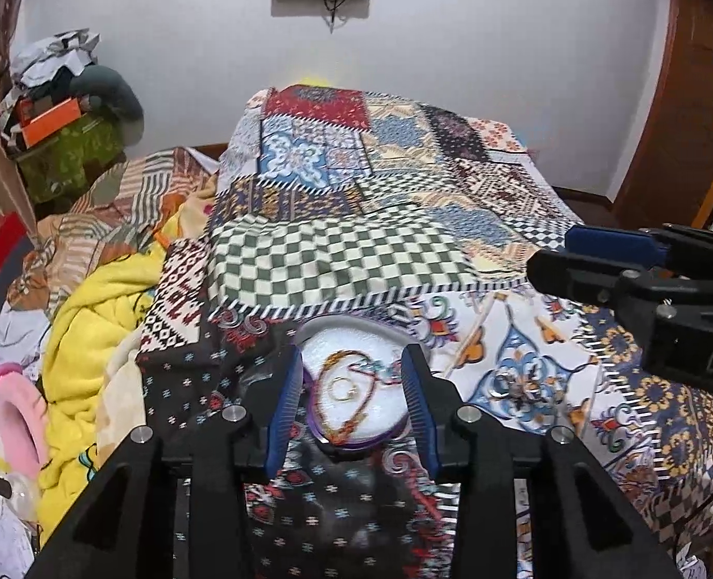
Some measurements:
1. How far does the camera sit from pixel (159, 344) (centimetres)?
About 23.5 cm
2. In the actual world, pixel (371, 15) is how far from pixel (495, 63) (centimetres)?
About 64.5 cm
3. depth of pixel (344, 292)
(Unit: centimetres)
About 28.1 cm
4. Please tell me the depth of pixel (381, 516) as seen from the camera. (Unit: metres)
About 0.163 m
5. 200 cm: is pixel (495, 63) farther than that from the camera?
No
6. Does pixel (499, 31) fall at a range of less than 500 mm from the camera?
No
